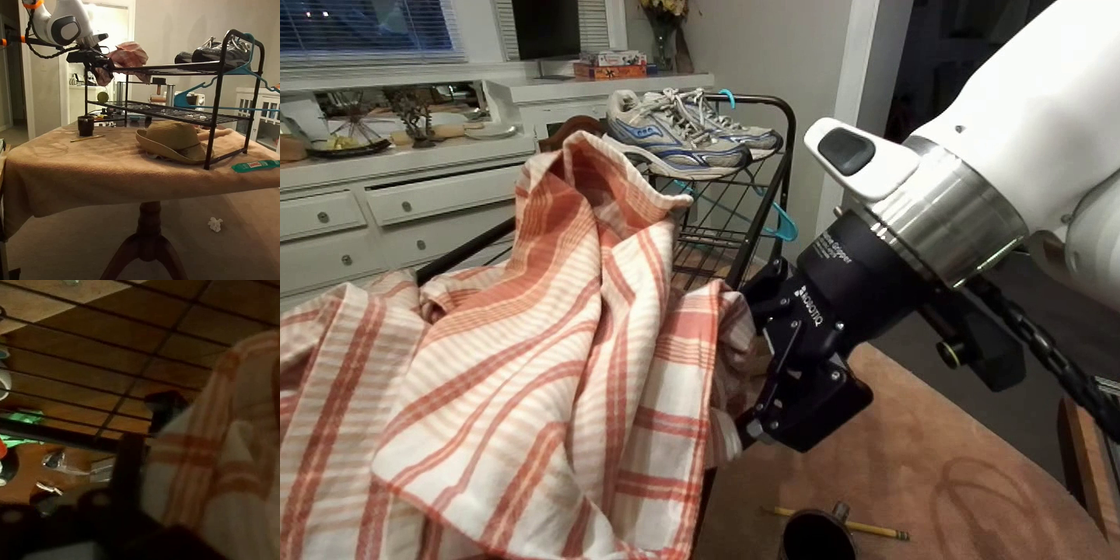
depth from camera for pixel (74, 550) 115 millimetres
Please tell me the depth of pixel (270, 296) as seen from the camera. 485 millimetres
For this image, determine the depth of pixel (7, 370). 586 millimetres
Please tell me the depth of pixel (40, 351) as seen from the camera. 578 millimetres
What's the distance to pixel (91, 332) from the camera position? 548 millimetres
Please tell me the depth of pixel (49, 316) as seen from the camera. 523 millimetres
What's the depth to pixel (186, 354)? 578 millimetres
